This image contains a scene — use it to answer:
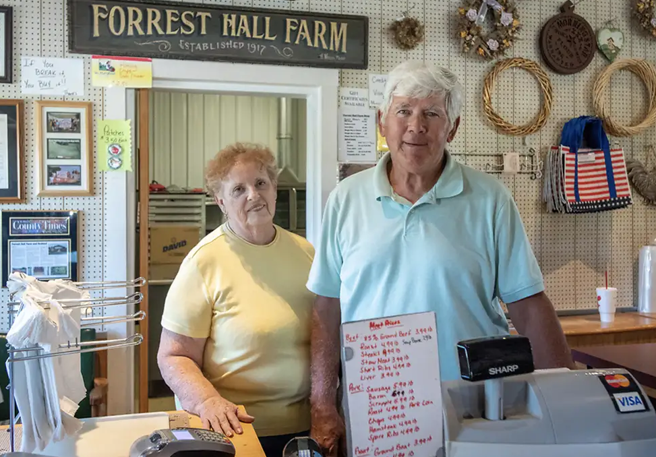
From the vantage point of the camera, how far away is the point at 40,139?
8.45ft

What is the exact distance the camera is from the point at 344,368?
80 cm

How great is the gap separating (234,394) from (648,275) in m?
2.49

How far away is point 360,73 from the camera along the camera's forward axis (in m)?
2.92

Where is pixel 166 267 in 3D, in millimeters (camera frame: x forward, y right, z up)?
(3992, -1069, -257)

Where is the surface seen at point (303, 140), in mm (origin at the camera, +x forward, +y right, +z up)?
(5204, -216, 761)

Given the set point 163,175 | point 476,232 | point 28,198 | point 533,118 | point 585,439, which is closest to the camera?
point 585,439

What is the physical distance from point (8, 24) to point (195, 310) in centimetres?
166

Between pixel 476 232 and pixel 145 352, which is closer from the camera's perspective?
pixel 476 232

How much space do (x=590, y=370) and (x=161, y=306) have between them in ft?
11.7

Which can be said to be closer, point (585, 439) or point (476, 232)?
point (585, 439)

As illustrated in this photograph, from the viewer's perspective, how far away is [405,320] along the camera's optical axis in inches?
32.9

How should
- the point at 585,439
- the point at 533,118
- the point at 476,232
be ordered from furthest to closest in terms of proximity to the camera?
the point at 533,118 > the point at 476,232 > the point at 585,439

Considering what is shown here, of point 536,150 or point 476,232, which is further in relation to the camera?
point 536,150

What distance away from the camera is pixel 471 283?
1.52 meters

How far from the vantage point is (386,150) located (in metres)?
2.99

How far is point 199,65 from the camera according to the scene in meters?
2.70

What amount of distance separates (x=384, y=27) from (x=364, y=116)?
0.45 m

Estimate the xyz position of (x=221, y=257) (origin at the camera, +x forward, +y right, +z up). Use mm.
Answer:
(1806, -320, -86)

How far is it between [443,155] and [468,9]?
1.62 m

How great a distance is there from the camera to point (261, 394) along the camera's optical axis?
5.69 ft

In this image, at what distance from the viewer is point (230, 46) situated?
2.73 m

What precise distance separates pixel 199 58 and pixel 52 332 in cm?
189
